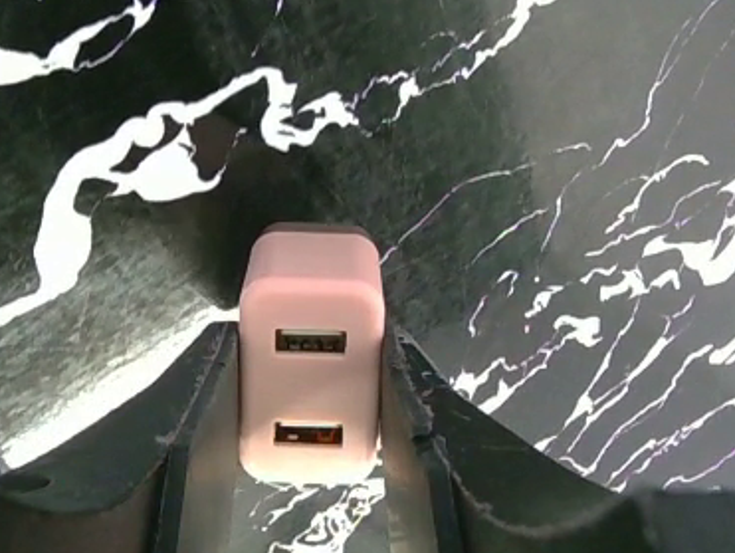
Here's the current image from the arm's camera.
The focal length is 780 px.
- If I'm looking through this camera, how far away is the spot at (x=258, y=429) (m)? Number only.
= 0.137
- Which of the spot at (x=268, y=256) and the spot at (x=308, y=129) is at the front, depth-wise?
= spot at (x=268, y=256)
- Depth estimate for the spot at (x=321, y=76), please. [m] Number only.
= 0.172
- What's the 3D distance the spot at (x=258, y=429) to the spot at (x=203, y=508) (m)? Number only.
= 0.055
- nearer the camera? the spot at (x=203, y=508) or the spot at (x=14, y=195)
= spot at (x=203, y=508)
